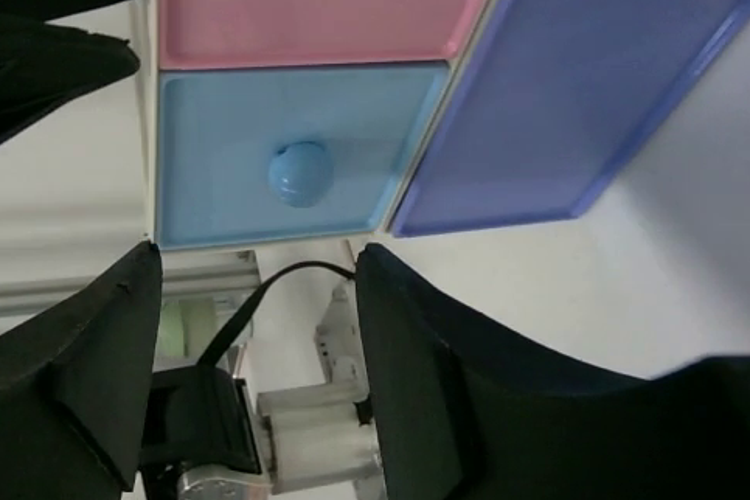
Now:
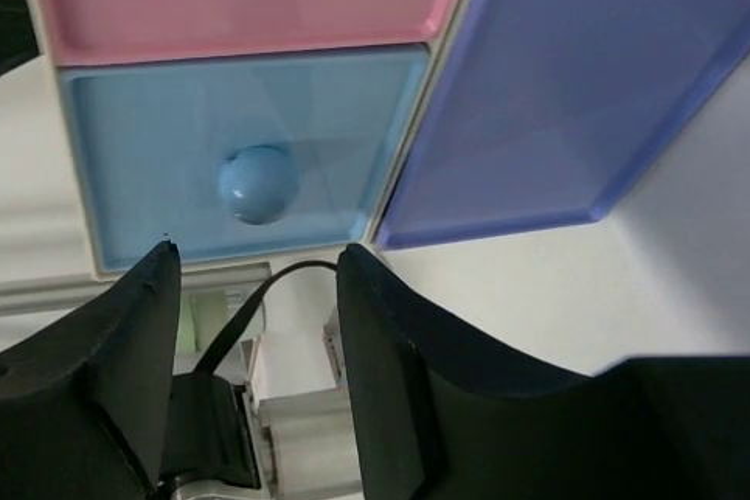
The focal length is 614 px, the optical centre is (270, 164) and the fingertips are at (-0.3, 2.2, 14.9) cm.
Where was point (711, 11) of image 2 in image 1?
[672, 43]
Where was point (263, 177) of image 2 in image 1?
[305, 168]
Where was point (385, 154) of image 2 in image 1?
[406, 152]
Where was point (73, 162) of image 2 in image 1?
[155, 151]
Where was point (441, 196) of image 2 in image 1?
[450, 190]
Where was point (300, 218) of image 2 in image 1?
[331, 204]
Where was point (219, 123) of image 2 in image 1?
[274, 121]
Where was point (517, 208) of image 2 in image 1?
[512, 203]
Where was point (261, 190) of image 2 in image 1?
[303, 179]
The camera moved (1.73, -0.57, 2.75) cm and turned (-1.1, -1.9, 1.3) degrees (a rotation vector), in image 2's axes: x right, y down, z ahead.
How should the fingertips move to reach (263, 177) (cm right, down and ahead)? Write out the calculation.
Same point in image 1: (305, 168)
Lens distortion: small
With the camera's turn undone = (305, 168) rotated by (1.1, 1.9, -1.3) degrees = (325, 155)
Parallax in x = 325 − 263 = 62 px
Pixels from centre = 325 − 270 = 55 px
Depth = (focal length × move right − pixels from centre × move ahead) ÷ parallax = (614 × 1.73 − 55 × 2.75) ÷ 62 = (1062.22 − 151.25) ÷ 62 = 910.97 ÷ 62 = 14.7 cm
Right of the camera = (x − centre x) × depth ÷ focal length = (263 − 270) × 14.7 ÷ 614 = -0.2 cm
Down from the camera = (y − centre y) × depth ÷ focal length = (177 − 164) × 14.7 ÷ 614 = 0.3 cm
From the fingertips = (right, down, depth) − fingertips = (-0.2, 0.3, 14.7) − (-0.3, 2.2, 14.9) = (0.1, -1.9, -0.2) cm
Between the fingers? maybe
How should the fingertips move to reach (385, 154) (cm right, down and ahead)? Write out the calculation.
Same point in image 1: (406, 152)
Lens distortion: small
With the camera's turn undone = (406, 152) rotated by (1.1, 1.9, -1.3) degrees = (427, 137)
Parallax in x = 427 − 385 = 42 px
Pixels from centre = 427 − 270 = 157 px
Depth = (focal length × move right − pixels from centre × move ahead) ÷ parallax = (614 × 1.73 − 157 × 2.75) ÷ 42 = (1062.22 − 431.75) ÷ 42 = 630.47 ÷ 42 = 15.0 cm
Right of the camera = (x − centre x) × depth ÷ focal length = (385 − 270) × 15.0 ÷ 614 = 2.8 cm
Down from the camera = (y − centre y) × depth ÷ focal length = (154 − 164) × 15.0 ÷ 614 = -0.2 cm
From the fingertips = (right, down, depth) − fingertips = (2.8, -0.2, 15.0) − (-0.3, 2.2, 14.9) = (3.1, -2.4, 0.1) cm
Between the fingers? no
